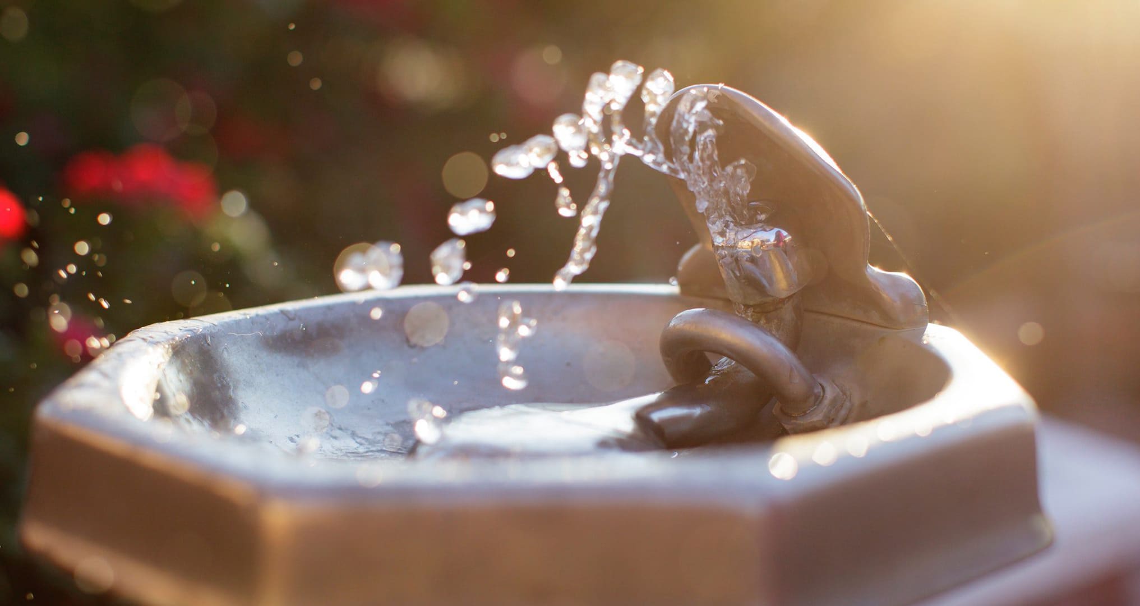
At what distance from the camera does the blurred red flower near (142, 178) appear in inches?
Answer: 26.9 inches.
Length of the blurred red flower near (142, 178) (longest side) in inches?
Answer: 3.1 inches.
